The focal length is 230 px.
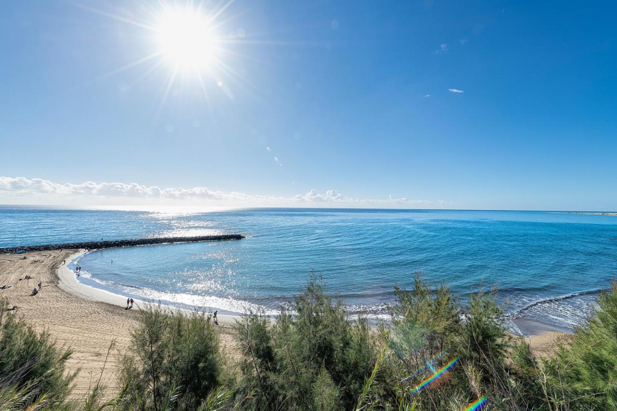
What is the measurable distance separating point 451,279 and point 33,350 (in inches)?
1183

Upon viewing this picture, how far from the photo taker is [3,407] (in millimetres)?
2816

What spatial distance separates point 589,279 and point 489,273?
1003 centimetres

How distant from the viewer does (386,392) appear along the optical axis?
6074 mm

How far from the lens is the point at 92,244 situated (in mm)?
49625

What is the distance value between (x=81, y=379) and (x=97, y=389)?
38.2 ft

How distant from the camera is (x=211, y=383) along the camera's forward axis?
6.68 metres

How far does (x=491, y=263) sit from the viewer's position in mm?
31656

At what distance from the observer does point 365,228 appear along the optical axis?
75.6 metres

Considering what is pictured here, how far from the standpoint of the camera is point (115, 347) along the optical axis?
12492 mm

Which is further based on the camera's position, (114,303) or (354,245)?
(354,245)

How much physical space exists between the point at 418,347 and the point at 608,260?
2021 inches

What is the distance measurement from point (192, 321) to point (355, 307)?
49.2 feet

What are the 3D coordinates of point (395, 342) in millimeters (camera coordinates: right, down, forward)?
(2198, 3457, 5754)

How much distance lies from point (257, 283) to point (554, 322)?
26.1 meters

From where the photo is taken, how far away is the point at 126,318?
1858cm

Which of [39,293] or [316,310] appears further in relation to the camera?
[39,293]

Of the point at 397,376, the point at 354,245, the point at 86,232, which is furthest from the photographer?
the point at 86,232

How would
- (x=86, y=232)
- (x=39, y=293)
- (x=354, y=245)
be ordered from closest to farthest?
(x=39, y=293) < (x=354, y=245) < (x=86, y=232)

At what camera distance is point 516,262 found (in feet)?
107

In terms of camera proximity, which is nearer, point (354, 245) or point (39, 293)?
point (39, 293)

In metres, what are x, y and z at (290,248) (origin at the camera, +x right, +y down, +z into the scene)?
(-3.50, 8.35, 44.34)

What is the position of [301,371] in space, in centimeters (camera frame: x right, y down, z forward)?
(-19, 442, 607)
